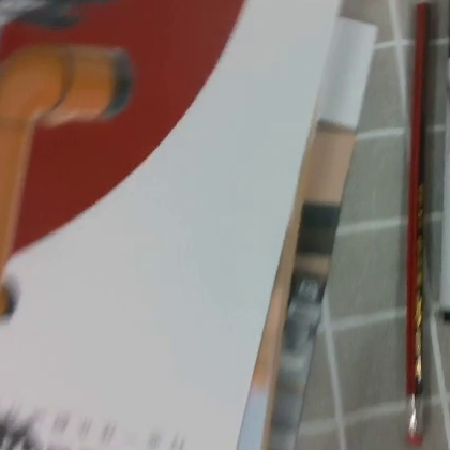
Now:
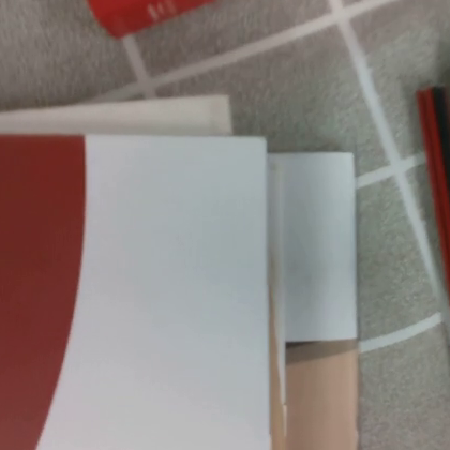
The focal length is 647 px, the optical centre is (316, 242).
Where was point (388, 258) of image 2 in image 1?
[382, 90]
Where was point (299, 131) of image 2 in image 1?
[349, 10]
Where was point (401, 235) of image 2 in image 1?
[392, 79]
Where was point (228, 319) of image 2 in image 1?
[298, 77]
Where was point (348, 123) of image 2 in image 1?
[376, 14]
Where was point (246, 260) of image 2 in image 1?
[314, 49]
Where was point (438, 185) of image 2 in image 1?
[417, 55]
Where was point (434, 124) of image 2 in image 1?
[421, 23]
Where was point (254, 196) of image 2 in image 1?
[326, 18]
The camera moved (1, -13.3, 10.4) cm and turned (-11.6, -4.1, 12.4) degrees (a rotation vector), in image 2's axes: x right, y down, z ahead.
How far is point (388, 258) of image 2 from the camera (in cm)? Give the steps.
In image 1: (382, 90)
Lens distortion: small
Corrected for the turn = (382, 90) rotated by (11.6, 4.1, -12.4) degrees = (384, -75)
Disparity in y = -75 - 258 = -333 px
Pixels from centre = -75 - 242 = -317 px
Depth = (focal length * move down - pixels from centre * move ahead) / disparity = (647 * (-13.3) - (-317) * 10.4) / (-333) = (-8605.1 - (-3296.8)) / (-333) = -5308.3 / (-333) = 15.9 cm
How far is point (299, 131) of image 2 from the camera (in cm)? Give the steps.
In image 1: (349, 10)
Lens distortion: small
Corrected for the turn = (349, 10) rotated by (11.6, 4.1, -12.4) degrees = (330, -159)
Disparity in y = -159 - 131 = -290 px
Pixels from centre = -159 - 242 = -401 px
Depth = (focal length * move down - pixels from centre * move ahead) / disparity = (647 * (-13.3) - (-401) * 10.4) / (-290) = (-8605.1 - (-4170.4)) / (-290) = -4434.7 / (-290) = 15.3 cm
